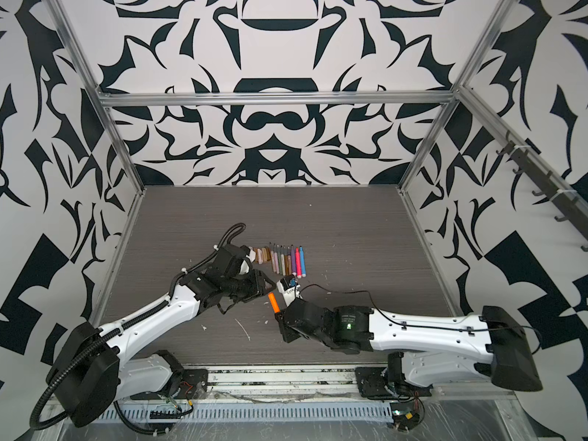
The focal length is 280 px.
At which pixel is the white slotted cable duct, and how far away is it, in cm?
(204, 412), 71.2 cm
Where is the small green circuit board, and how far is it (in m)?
(406, 420), 0.711 m
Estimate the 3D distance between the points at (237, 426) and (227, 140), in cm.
91.9
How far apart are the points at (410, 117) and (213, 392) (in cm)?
110.3
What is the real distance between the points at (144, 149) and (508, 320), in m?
1.19
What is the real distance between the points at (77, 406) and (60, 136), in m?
0.69
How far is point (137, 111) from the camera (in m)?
1.00
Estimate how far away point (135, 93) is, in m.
0.95
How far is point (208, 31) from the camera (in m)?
0.81
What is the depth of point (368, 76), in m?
0.92
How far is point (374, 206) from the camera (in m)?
1.21
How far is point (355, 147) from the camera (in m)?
1.14
